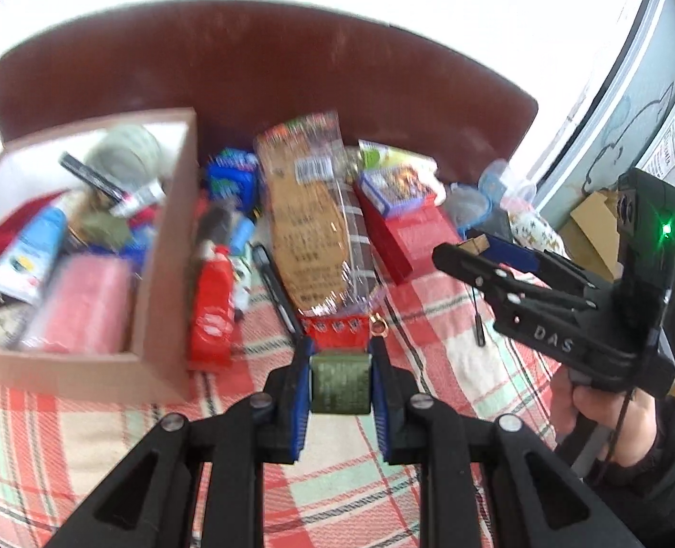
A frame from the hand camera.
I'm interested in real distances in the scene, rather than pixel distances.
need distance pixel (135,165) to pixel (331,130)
About 21.7 cm
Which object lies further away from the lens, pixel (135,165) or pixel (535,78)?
Pixel (535,78)
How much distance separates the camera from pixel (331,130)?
About 30.0 cm
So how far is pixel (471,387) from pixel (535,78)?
About 56.5 cm
